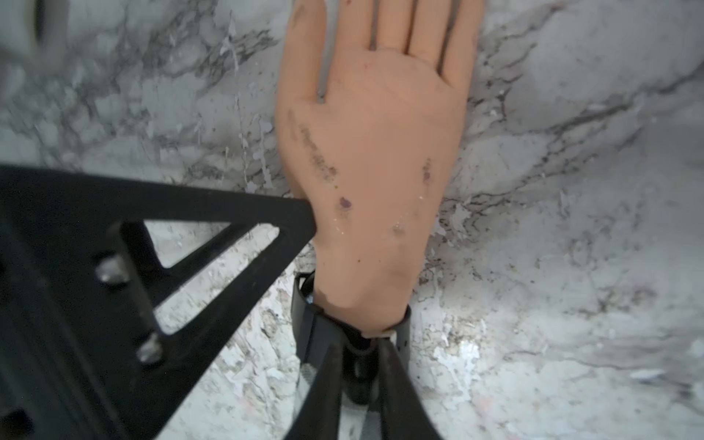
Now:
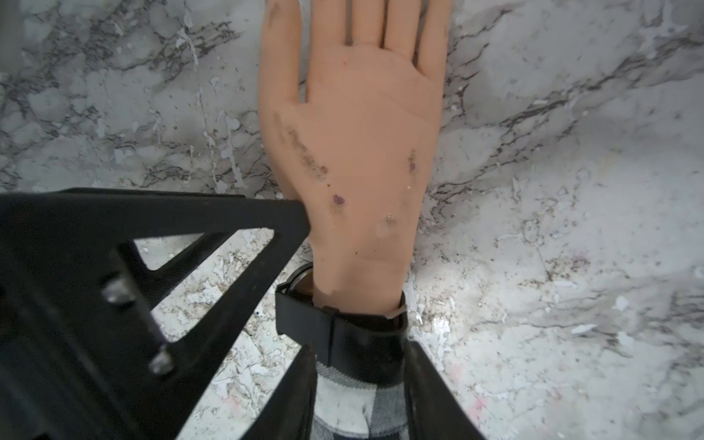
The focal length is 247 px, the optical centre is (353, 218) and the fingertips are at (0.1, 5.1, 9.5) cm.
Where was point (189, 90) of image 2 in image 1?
[228, 95]
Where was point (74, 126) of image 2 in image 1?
[129, 127]
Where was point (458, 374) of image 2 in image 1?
[486, 408]
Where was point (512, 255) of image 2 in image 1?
[556, 278]
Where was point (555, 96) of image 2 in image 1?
[615, 100]
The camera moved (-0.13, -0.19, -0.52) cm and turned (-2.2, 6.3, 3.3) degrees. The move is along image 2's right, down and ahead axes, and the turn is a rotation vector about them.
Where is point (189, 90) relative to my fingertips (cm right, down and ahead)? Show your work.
Match in image 1: (228, 95)
Lens distortion: small
Corrected for the turn = (228, 95) rotated by (2.2, -6.3, -3.3) degrees = (181, 83)
Shift in x = 181 - 189 = -8 px, too small to triangulate
Depth ≈ 16.2 cm
Right of the camera ≈ -10.8 cm
Down from the camera ≈ -7.8 cm
Offset = (right, down, depth) - fingertips = (-10.8, -7.8, 16.2) - (0.1, 5.1, 9.5) = (-10.9, -12.9, 6.7) cm
Between the fingers? no
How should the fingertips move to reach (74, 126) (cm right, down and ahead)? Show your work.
Match in image 1: (129, 127)
Lens distortion: small, but non-square pixels can throw off triangulation
Depth ≈ 18.4 cm
Right of the camera ≈ -20.9 cm
Down from the camera ≈ -6.4 cm
Offset = (right, down, depth) - fingertips = (-20.9, -6.4, 18.4) - (0.1, 5.1, 9.5) = (-21.0, -11.5, 8.9) cm
Between the fingers? no
